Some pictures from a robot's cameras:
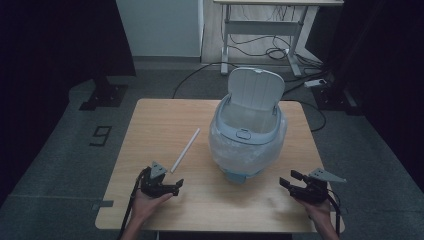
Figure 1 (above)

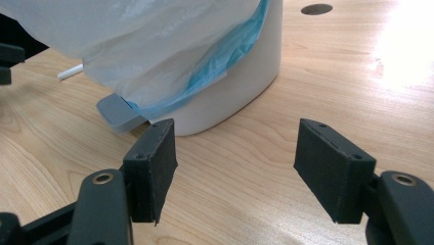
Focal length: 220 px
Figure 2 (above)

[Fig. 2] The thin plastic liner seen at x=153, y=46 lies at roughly 140 millimetres from the camera.
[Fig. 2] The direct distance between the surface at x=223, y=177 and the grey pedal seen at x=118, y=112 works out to 125 millimetres.
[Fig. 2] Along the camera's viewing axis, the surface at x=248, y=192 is 166 millimetres out.
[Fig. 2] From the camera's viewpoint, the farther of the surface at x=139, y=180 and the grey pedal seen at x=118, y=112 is the grey pedal seen at x=118, y=112.
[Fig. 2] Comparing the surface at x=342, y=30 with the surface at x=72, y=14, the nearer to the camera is the surface at x=72, y=14.
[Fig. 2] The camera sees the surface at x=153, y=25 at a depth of 129 millimetres.
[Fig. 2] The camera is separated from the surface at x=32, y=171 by 232 millimetres.
